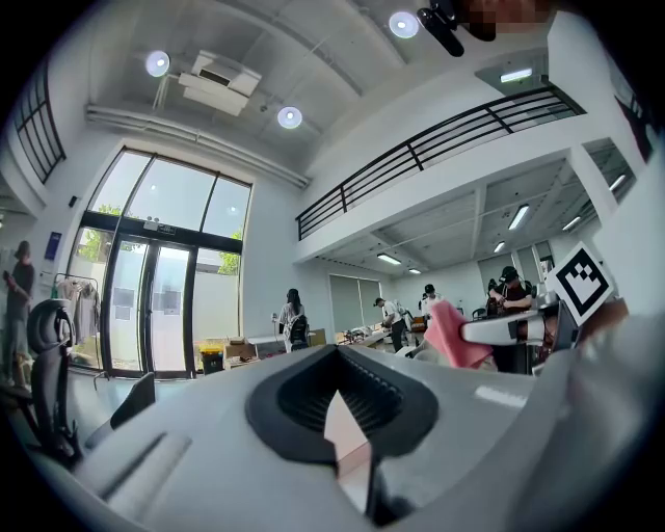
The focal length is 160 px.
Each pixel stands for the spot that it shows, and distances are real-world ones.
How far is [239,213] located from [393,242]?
3442 millimetres

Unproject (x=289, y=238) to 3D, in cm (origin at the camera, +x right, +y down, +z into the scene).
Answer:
(-107.0, -71.4, 362.1)

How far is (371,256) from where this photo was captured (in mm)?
4197

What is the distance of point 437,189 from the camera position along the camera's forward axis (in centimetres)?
164.1

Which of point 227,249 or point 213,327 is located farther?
point 227,249

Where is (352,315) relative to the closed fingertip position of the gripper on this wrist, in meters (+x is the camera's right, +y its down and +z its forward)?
(0.546, 1.366, 4.497)

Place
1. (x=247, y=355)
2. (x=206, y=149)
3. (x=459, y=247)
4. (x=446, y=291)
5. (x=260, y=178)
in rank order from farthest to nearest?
1. (x=446, y=291)
2. (x=459, y=247)
3. (x=260, y=178)
4. (x=206, y=149)
5. (x=247, y=355)

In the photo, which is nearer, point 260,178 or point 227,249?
point 227,249

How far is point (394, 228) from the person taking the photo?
2821 millimetres

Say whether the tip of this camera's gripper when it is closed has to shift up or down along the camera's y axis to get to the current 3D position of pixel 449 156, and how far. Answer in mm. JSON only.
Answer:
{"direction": "up", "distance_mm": 1710}

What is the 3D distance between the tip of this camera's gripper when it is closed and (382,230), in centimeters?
301.3

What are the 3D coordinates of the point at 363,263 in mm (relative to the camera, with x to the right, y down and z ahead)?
(893, -155, 4816)

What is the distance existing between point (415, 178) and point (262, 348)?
3.357 metres

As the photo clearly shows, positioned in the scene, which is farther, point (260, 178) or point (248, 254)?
point (260, 178)

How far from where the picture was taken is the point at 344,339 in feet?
13.474

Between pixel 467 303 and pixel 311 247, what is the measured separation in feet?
18.266

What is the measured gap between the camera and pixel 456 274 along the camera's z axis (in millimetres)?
4852

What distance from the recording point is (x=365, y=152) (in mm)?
2700

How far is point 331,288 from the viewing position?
4275mm

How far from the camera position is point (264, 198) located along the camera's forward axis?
3.375 metres

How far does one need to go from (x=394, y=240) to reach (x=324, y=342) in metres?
2.855

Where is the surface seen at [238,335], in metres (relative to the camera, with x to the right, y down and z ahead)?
(-1.800, 1.255, 2.555)

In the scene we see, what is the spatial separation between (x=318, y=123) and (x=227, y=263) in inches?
159.17

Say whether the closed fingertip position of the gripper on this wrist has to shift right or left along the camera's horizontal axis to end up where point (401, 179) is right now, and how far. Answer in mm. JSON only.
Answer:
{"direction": "right", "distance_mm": 1069}

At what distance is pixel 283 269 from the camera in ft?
10.933

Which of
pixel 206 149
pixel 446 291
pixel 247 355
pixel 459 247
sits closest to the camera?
pixel 247 355

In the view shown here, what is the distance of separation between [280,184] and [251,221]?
1.462m
